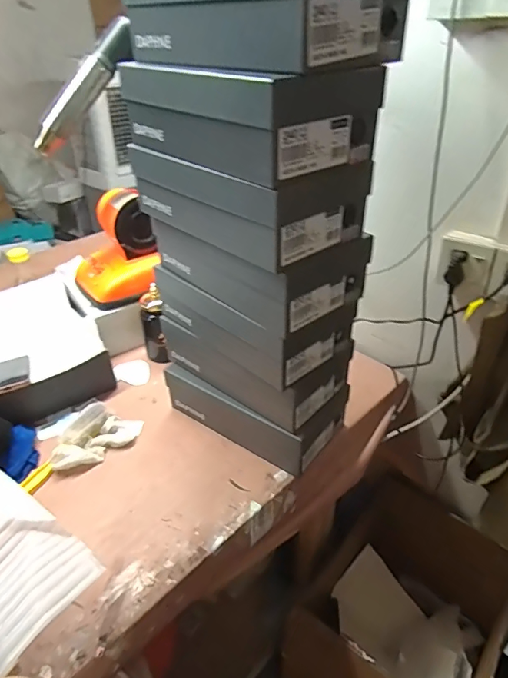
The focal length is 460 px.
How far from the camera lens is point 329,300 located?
603mm

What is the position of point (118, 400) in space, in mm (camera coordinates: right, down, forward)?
(-264, 119, 906)

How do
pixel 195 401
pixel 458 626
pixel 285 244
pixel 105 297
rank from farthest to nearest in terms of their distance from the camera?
pixel 458 626 > pixel 105 297 > pixel 195 401 > pixel 285 244

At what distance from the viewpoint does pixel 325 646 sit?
2.789ft

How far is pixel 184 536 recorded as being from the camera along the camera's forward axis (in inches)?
26.46

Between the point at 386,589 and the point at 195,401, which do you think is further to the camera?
the point at 386,589

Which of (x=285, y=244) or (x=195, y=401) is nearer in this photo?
(x=285, y=244)

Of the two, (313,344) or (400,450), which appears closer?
(313,344)

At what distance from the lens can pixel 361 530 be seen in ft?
3.354

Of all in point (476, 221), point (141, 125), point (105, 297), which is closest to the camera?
point (141, 125)

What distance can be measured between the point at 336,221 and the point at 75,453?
562mm

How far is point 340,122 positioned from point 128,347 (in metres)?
0.717

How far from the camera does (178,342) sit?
0.814 m

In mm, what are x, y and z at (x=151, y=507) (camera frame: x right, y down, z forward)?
(-158, 259, 715)

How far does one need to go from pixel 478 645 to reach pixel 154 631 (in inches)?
34.00

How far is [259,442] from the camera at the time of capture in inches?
31.27

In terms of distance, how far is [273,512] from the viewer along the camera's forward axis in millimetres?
744

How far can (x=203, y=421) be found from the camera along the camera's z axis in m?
0.858

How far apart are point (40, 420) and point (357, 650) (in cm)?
70.3

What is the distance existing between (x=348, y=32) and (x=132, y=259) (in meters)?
0.690

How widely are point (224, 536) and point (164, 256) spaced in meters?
0.433

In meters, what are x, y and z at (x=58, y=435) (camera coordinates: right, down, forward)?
(-0.353, 0.174, 0.839)

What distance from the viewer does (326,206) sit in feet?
1.720
